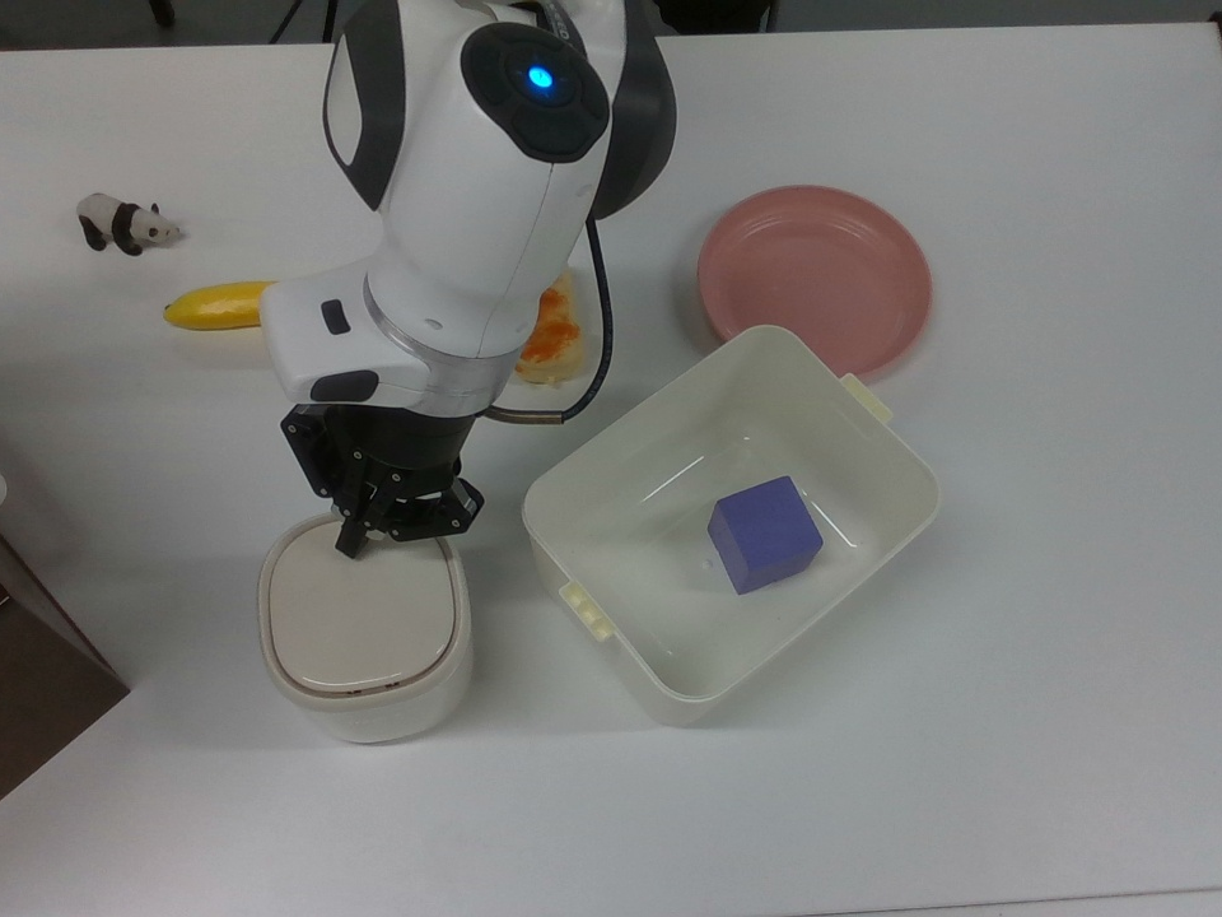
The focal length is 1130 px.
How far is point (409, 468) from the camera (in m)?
0.617
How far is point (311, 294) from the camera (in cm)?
55.6
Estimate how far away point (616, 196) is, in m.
0.609
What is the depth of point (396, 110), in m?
0.509
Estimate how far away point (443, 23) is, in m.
0.512
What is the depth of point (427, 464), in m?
0.619
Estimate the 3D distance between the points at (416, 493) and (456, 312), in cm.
16.8
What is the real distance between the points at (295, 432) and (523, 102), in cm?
27.7
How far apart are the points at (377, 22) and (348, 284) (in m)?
0.123
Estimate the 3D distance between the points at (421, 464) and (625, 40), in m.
0.246
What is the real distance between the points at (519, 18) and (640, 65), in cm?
6.6
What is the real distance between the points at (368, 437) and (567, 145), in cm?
21.0
